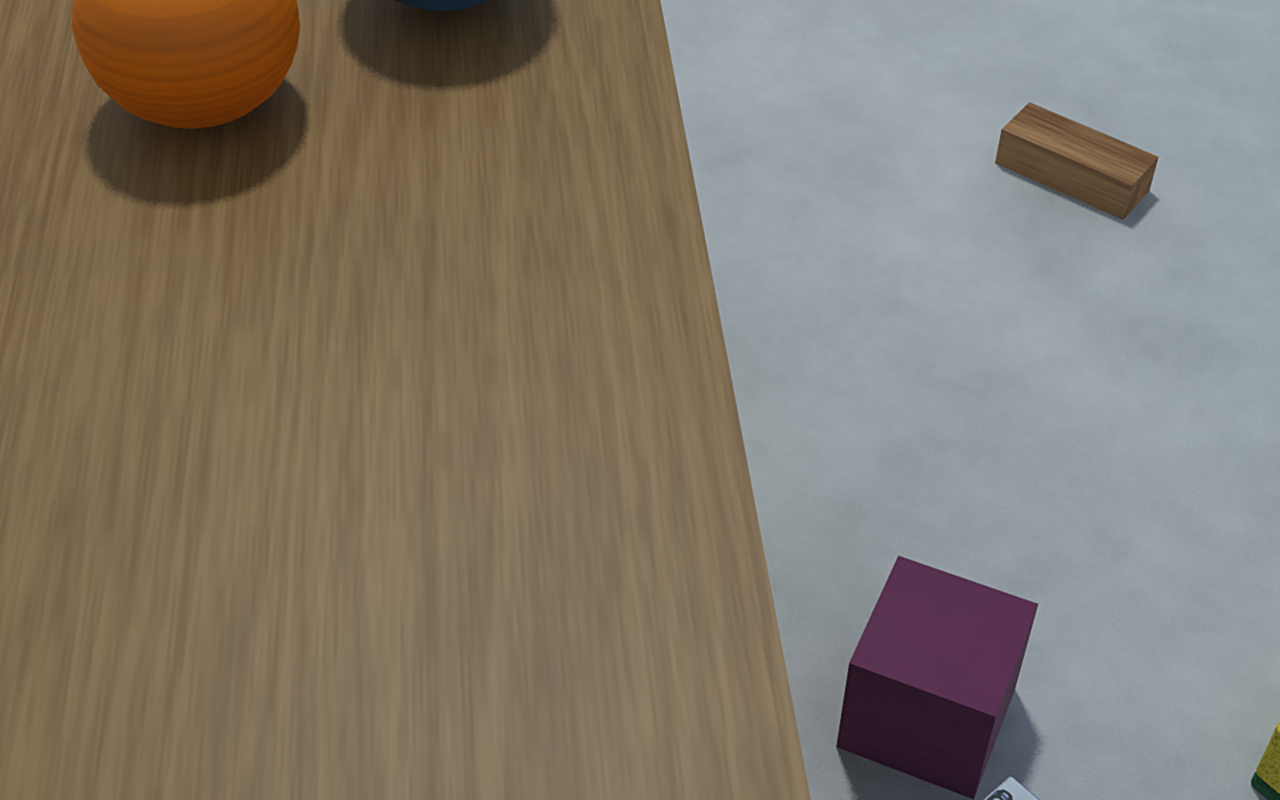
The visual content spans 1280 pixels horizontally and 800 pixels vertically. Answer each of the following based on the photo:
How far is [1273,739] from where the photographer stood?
573mm

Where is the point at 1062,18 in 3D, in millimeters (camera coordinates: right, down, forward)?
(216, -195, 906)

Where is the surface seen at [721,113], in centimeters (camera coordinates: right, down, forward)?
(3.9, -13.7, 84.9)

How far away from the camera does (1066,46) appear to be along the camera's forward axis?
0.889 metres

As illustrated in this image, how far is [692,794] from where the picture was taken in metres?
0.356

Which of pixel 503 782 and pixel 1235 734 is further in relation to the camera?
pixel 1235 734

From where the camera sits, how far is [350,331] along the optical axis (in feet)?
1.470

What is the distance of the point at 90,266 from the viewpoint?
1.524 ft

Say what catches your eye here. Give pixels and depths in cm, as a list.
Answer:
- block (1076, 160): 79.4 cm

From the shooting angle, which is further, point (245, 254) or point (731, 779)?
point (245, 254)

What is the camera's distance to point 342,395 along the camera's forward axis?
433mm

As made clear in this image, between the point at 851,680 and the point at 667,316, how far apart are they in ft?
0.578

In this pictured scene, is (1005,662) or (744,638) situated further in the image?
(1005,662)

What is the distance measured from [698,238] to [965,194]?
0.363 m

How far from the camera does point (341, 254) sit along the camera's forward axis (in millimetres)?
468

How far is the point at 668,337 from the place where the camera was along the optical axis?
0.447 metres

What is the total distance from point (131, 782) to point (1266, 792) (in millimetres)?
390

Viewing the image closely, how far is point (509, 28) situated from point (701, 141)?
301 mm
